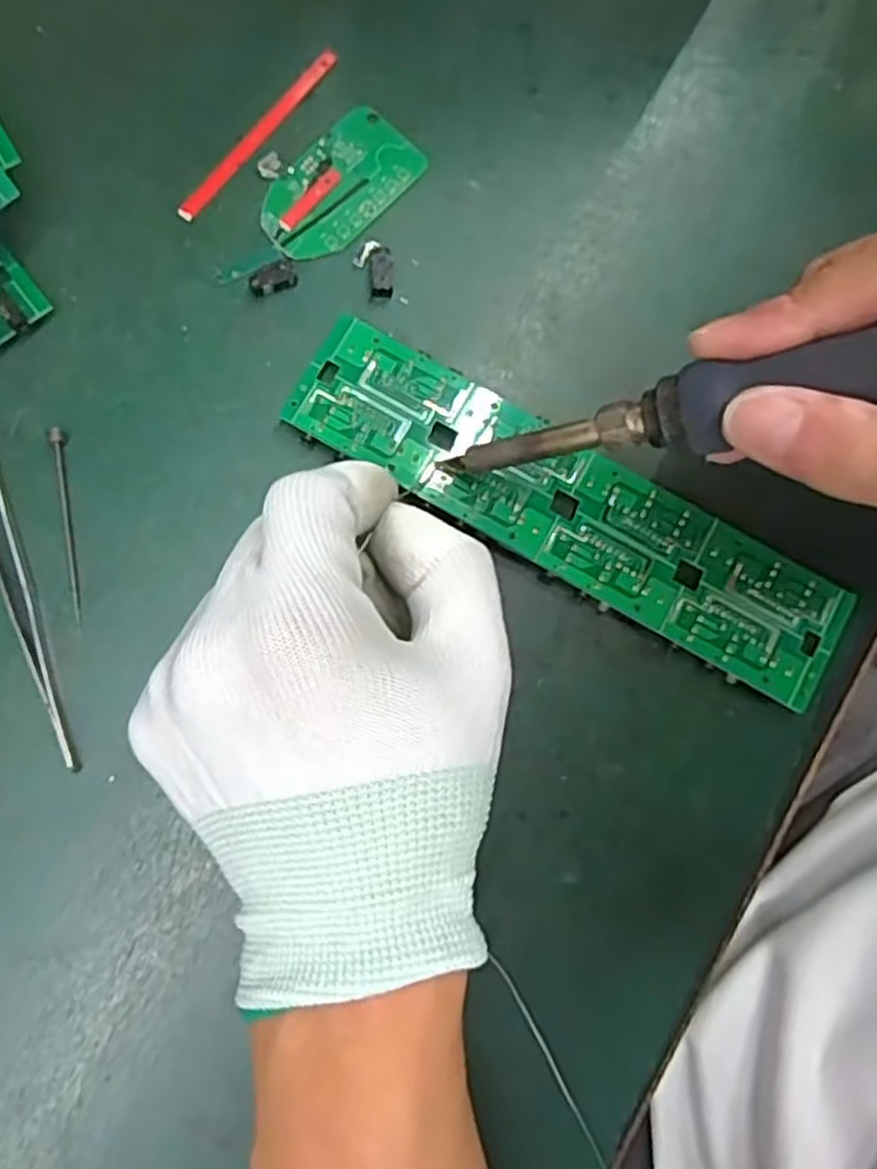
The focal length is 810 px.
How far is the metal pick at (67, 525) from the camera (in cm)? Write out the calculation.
Edge pixels: (54, 426), (81, 623)
True size ≈ 6.2 cm
Size in pixels = √((81 - 54)² + (623 - 426)²) = 199 px
Depth = focal length × true size / size in pixels = 810 × 6.2 / 199 = 25.2 cm
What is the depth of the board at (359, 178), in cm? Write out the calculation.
Edge pixels: (276, 248), (398, 130)
True size ≈ 5.8 cm
Size in pixels = √((398 - 276)² + (248 - 130)²) = 170 px
Depth = focal length × true size / size in pixels = 810 × 5.8 / 170 = 27.6 cm
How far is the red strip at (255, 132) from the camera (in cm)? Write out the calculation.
Edge pixels: (335, 53), (180, 218)
True size ≈ 7.7 cm
Size in pixels = √((335 - 180)² + (218 - 53)²) = 226 px
Depth = focal length × true size / size in pixels = 810 × 7.7 / 226 = 27.6 cm
